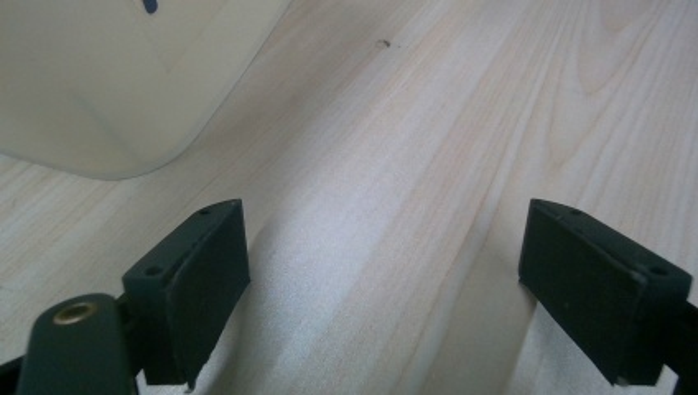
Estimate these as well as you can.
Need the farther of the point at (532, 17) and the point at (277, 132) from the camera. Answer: Of the point at (532, 17) and the point at (277, 132), the more remote from the camera is the point at (532, 17).
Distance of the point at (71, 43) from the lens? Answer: The range from the camera to the point at (71, 43) is 7.7 centimeters.
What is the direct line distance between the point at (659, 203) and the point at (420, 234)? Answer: A string stretched from the point at (659, 203) to the point at (420, 234) would measure 8.0 centimeters.
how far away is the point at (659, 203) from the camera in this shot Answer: The z-distance from the camera to the point at (659, 203) is 11.6 centimeters.
